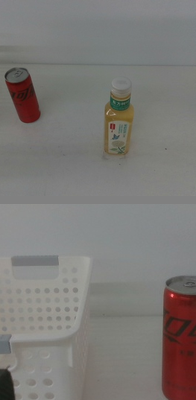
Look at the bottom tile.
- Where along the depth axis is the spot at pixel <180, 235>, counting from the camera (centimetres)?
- The spot at pixel <180, 235> sits about 58.7cm away.
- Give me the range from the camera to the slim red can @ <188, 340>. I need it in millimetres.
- The slim red can @ <188, 340> sits about 350mm away.
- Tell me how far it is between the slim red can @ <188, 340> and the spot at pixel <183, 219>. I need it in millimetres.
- About 293mm, straight-line.
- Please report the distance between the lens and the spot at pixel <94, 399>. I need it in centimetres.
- About 43.3cm from the camera.
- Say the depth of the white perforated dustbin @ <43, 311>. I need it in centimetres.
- The white perforated dustbin @ <43, 311> sits about 55.1cm away.
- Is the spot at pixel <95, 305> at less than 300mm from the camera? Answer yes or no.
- no
